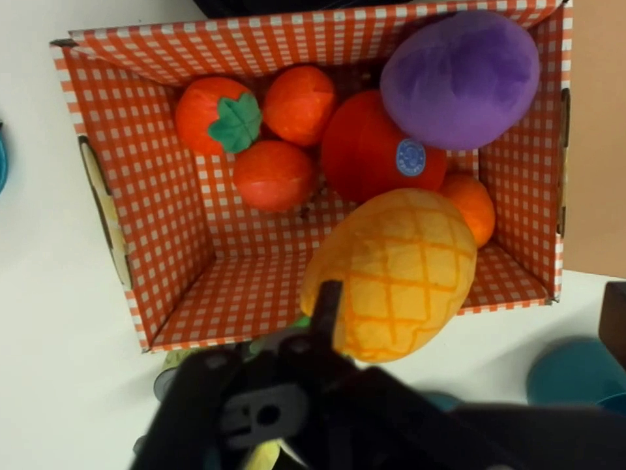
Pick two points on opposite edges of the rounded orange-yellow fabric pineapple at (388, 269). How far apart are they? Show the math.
Real span ≈ 7.5 cm
Edge pixels: (343, 220), (442, 328)
Span in the image = sqrt((442 - 343)^2 + (328 - 220)^2) = 147 px
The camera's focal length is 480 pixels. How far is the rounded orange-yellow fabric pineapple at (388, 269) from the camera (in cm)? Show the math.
Distance from the camera = focal length * real span / span in the image = 480 * 7.5 / 147 = 24.5 cm
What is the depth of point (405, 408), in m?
0.087
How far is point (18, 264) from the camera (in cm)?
37.8
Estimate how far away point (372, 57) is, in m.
0.308
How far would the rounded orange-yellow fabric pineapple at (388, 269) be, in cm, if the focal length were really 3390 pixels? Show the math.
Distance from the camera = focal length * real span / span in the image = 3390 * 7.5 / 147 = 173.0 cm
